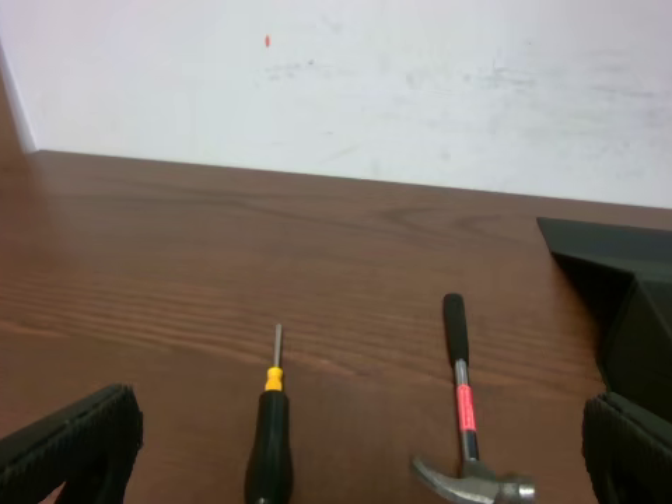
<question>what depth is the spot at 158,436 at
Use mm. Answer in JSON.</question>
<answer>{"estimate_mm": 285}</answer>
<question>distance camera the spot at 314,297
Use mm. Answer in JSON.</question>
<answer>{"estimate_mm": 404}</answer>
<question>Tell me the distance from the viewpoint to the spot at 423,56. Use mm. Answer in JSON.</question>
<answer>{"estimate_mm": 526}</answer>
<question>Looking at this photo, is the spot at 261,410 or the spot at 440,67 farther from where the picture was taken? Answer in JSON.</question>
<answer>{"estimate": "spot at 440,67"}</answer>
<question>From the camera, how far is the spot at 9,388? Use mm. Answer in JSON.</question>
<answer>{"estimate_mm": 318}</answer>
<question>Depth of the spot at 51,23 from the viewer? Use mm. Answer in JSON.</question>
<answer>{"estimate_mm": 605}</answer>
